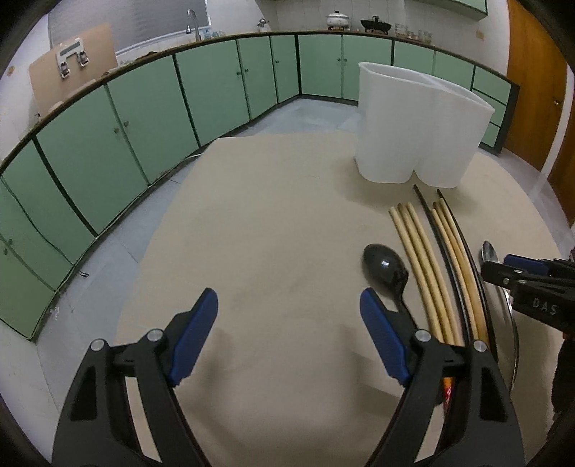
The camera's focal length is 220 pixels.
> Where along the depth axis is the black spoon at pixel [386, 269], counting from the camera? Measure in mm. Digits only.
152
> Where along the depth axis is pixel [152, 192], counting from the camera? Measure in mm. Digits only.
1119
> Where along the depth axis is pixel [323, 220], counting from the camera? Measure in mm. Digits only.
202
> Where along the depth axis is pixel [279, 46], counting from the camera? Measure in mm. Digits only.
1402
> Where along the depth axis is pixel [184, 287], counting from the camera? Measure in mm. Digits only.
167
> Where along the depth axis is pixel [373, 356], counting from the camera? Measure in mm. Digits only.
122
